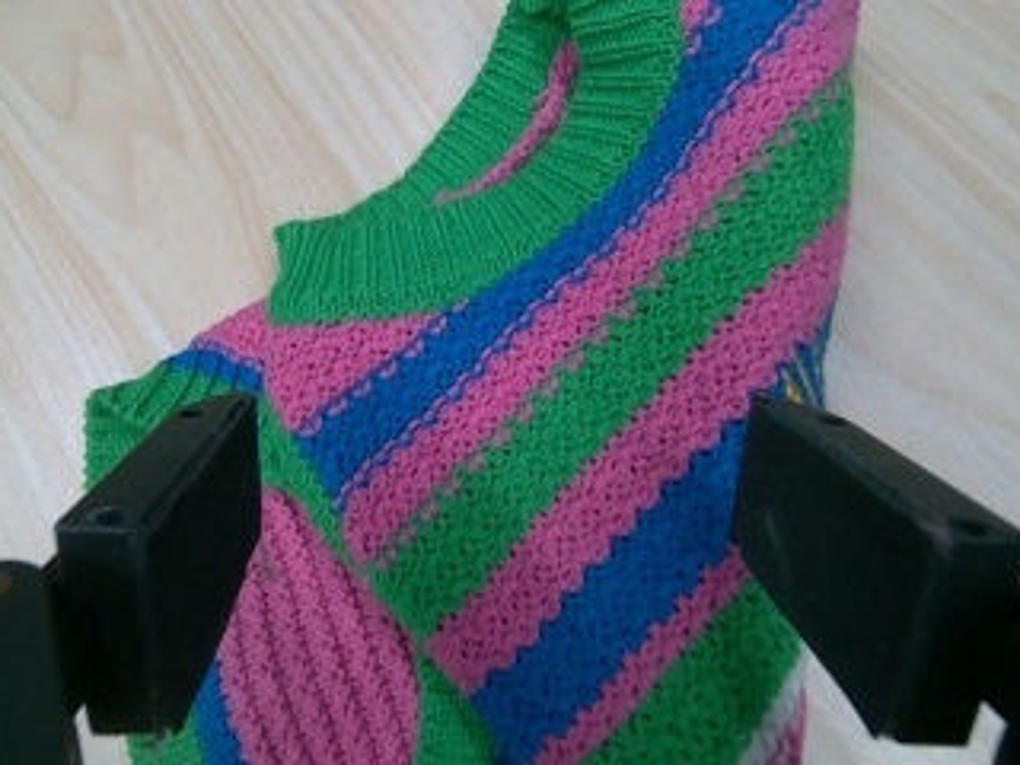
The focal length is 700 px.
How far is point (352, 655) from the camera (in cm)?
14.0
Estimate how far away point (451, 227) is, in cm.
14.7
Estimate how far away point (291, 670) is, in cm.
14.0
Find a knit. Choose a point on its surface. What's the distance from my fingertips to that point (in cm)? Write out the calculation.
Where the fingertips would meet: at (484, 422), depth ≈ 11.2 cm
Knit: at (527, 326), depth ≈ 13.6 cm
Ahead = object depth - fingertip depth = 13.6 - 11.2 = 2.4 cm
Right of the fingertips ≈ 1.0 cm
Down from the fingertips ≈ -1.7 cm
Distance = √(ahead² + right² + down²) = √(2.4² + 1.0² + (-1.7)²) = 3.1 cm
